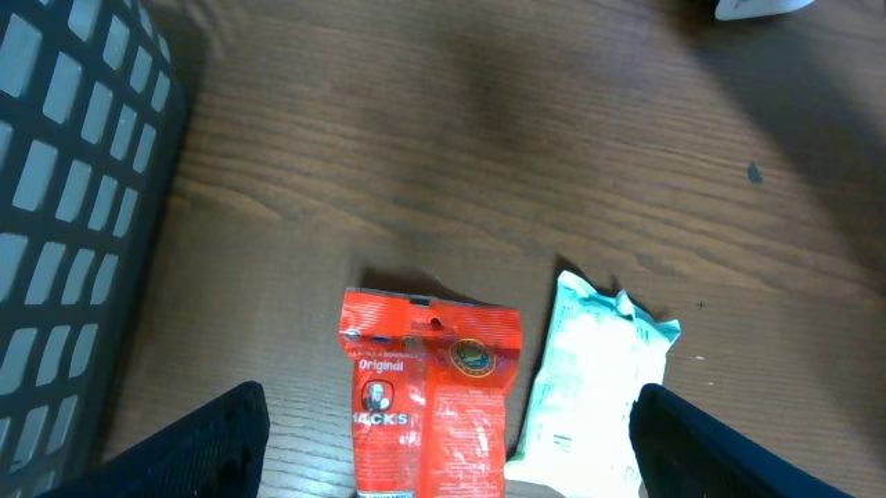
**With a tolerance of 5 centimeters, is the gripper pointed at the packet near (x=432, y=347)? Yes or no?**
no

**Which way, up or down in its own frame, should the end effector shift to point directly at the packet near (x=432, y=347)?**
down

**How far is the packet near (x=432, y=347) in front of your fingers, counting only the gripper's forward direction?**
5 inches

